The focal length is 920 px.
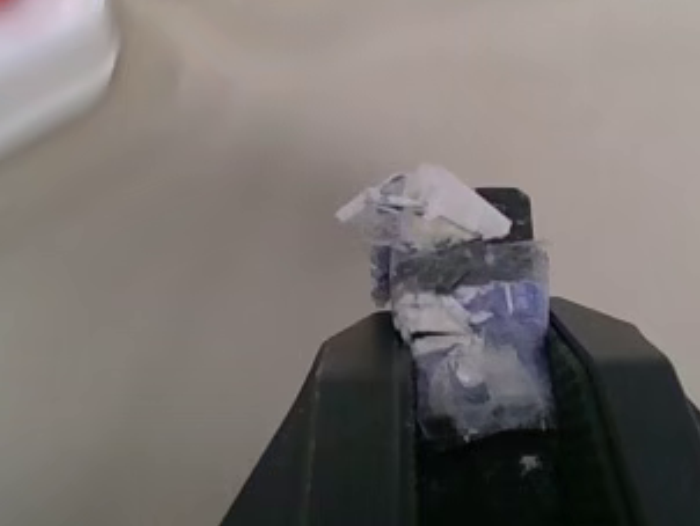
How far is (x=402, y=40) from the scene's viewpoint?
18.5cm

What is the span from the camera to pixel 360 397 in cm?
7.3

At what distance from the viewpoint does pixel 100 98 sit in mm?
167

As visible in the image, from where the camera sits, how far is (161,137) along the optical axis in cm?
16.4

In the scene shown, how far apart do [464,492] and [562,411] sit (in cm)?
1.1

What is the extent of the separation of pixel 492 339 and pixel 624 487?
2.1cm

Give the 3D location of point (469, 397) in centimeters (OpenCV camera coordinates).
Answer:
(1.0, 1.1, 7.8)

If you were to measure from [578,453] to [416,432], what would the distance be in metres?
0.014

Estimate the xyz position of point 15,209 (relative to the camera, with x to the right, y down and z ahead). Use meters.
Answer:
(-0.054, -0.009, 0.151)

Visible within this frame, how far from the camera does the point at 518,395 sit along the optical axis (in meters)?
0.078

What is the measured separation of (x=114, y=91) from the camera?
0.553 ft

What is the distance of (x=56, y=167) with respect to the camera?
15.7 cm

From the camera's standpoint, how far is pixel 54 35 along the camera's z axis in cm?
16.4

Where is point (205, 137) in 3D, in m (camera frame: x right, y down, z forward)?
(-0.026, -0.022, 0.165)

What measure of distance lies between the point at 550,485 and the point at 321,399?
20 millimetres

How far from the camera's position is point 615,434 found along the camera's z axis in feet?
0.219

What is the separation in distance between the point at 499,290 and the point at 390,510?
0.089 ft
